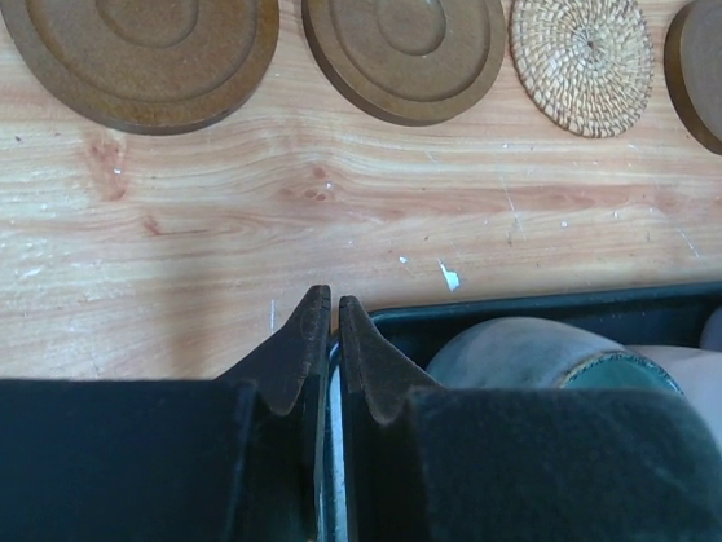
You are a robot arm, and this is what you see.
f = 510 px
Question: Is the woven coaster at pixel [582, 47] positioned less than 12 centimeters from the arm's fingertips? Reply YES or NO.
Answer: NO

